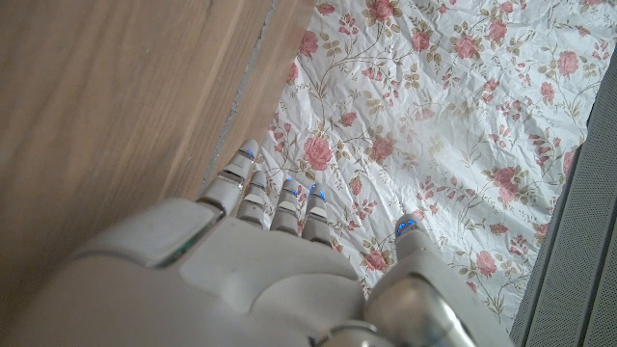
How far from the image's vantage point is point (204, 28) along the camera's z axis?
0.18m

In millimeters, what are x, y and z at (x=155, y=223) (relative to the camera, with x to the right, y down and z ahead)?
(-47, 12, 64)

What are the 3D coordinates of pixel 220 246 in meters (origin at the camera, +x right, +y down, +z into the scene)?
(-0.028, 0.018, 0.065)

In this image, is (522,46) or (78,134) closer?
(78,134)

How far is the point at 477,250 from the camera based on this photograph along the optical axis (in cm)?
60.3

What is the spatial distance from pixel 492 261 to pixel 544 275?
1034mm

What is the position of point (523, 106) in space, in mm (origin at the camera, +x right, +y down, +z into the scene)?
(572, -187, 582)

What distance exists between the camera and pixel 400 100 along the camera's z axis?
0.58 m

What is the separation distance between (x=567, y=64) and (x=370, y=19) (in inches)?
22.21

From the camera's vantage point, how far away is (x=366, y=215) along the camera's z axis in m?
0.57

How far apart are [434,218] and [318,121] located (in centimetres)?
40.2

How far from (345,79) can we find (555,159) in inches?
24.10

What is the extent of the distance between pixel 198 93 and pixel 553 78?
901 millimetres

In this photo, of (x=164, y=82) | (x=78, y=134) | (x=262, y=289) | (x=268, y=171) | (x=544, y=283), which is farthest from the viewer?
(x=544, y=283)

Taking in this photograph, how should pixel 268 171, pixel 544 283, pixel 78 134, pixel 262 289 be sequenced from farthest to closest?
pixel 544 283, pixel 268 171, pixel 78 134, pixel 262 289

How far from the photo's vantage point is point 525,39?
0.58 m

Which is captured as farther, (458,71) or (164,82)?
(458,71)

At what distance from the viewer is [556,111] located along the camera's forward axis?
60.1cm

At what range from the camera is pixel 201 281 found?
5.5 cm

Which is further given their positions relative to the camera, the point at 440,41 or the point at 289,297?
the point at 440,41

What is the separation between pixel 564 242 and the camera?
47.50 inches

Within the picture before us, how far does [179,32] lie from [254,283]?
0.581 ft

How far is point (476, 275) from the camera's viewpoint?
1.964 ft
